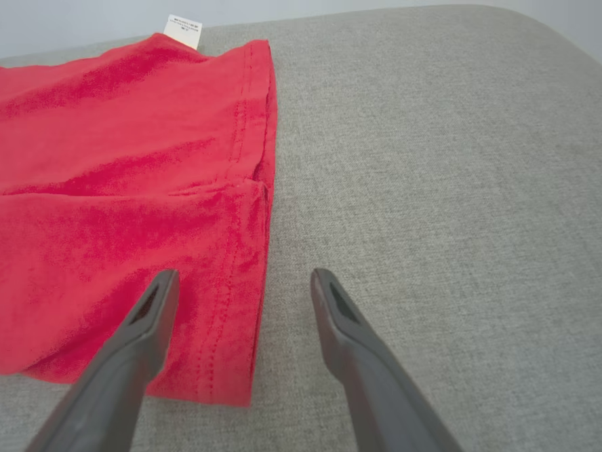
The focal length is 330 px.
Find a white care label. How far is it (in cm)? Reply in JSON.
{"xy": [181, 29], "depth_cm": 23.9}
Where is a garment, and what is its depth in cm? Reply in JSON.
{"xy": [39, 182], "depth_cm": 15.8}
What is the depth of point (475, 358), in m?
0.121
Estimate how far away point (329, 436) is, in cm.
11.1
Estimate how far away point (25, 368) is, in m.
0.115
